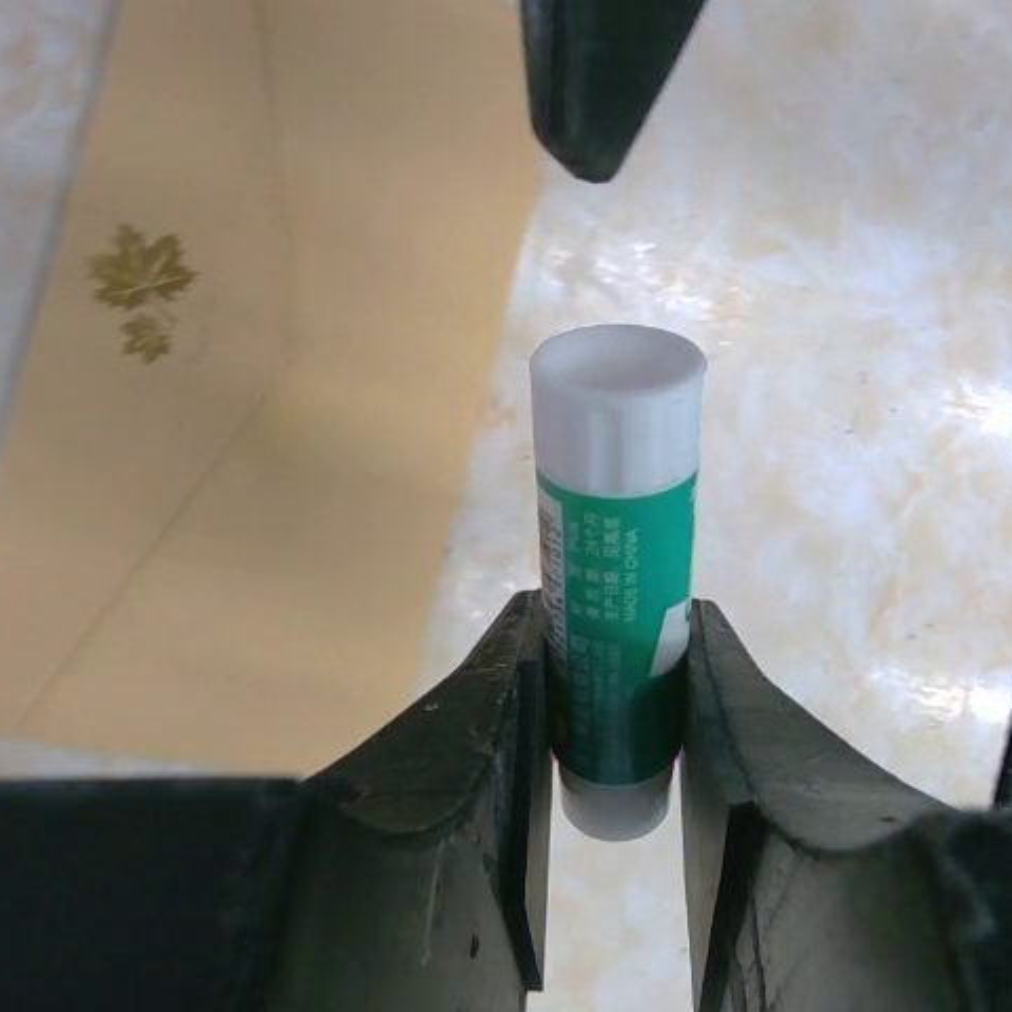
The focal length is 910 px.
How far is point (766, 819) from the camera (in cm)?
6.3
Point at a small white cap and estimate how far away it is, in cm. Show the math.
Position in the image: (616, 812)
Edges: (563, 803), (667, 803)
Apparent span = 667 - 563 = 104 px
Real span ≈ 1.5 cm
Distance from the camera = focal length * real span / apparent span = 910 * 1.5 / 104 = 13.1 cm
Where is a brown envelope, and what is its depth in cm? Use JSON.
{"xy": [224, 494], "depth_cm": 23.2}
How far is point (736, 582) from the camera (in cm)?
28.5
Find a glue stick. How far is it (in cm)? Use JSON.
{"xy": [616, 374], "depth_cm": 9.7}
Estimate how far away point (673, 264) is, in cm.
27.4
